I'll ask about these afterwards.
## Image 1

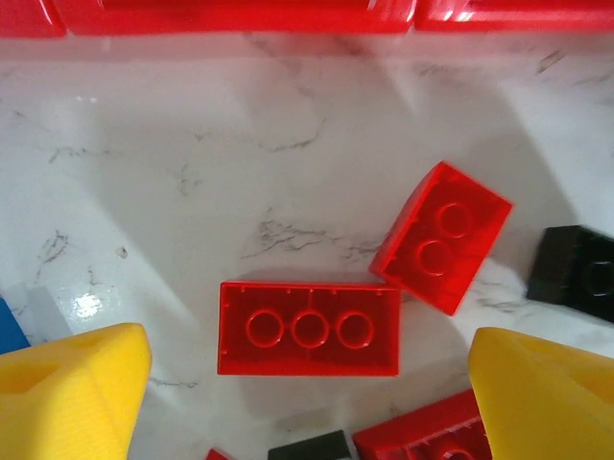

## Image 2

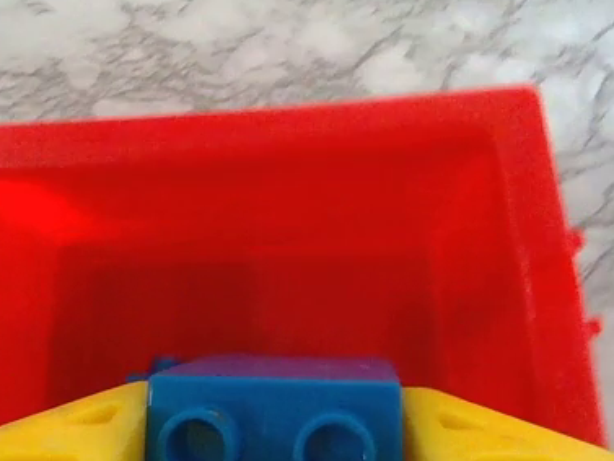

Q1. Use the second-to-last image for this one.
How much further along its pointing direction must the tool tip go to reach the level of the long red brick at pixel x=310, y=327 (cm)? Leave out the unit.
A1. 3.2

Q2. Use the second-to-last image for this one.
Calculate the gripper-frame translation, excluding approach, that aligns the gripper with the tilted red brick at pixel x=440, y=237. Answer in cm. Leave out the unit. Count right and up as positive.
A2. 4.8, 0.2

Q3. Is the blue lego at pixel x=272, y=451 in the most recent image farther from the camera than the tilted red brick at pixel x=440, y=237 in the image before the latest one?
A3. no

